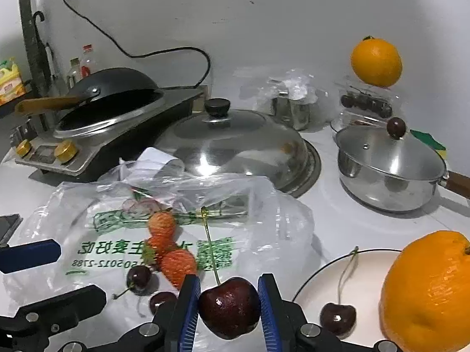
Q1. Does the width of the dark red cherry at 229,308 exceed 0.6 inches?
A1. Yes

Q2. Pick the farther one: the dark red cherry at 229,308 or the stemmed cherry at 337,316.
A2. The stemmed cherry is the more distant one.

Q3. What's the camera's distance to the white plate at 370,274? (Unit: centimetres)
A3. 20.2 centimetres or so.

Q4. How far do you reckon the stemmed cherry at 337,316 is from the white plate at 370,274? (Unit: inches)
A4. Close to 2.5 inches.

